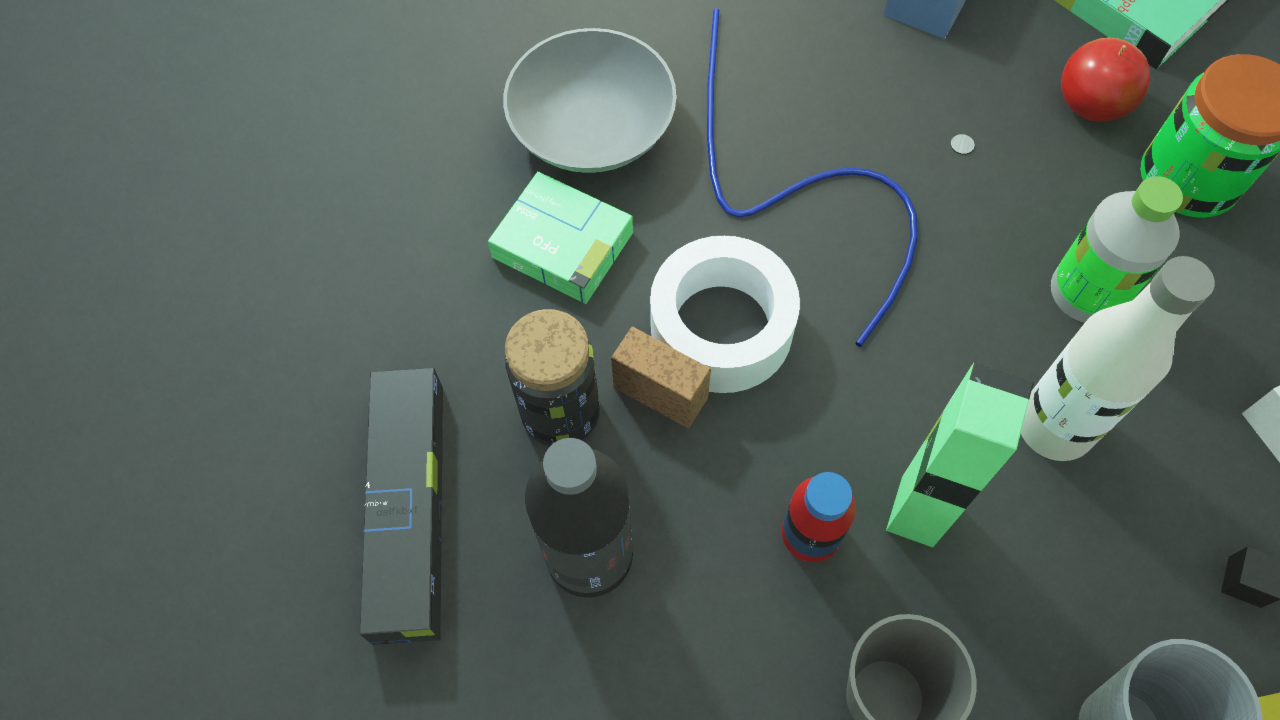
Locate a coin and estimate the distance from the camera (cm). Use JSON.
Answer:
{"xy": [962, 144], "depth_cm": 95.7}

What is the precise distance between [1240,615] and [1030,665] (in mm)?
158

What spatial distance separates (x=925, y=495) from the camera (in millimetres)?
728

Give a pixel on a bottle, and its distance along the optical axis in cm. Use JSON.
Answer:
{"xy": [1118, 249], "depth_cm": 79.6}

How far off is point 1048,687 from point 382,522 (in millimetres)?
482

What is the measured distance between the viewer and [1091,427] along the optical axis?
2.536 ft

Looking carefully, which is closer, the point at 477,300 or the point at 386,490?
the point at 386,490

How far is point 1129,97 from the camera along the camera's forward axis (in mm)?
920

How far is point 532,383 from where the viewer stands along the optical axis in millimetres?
740

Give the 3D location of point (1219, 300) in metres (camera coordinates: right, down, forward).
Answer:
(0.470, -0.048, 0.892)

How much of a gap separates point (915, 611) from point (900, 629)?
0.265ft

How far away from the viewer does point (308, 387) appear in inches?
34.30

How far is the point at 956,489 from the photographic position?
0.700 metres

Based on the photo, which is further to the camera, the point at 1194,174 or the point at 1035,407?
the point at 1194,174

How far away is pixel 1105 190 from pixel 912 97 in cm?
18.3

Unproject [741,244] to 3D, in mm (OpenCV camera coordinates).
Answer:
(80, -91, 865)

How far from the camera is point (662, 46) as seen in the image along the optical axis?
101.0 cm

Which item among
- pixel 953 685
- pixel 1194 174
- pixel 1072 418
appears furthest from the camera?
pixel 1194 174

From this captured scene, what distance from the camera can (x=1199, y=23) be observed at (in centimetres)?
100.1
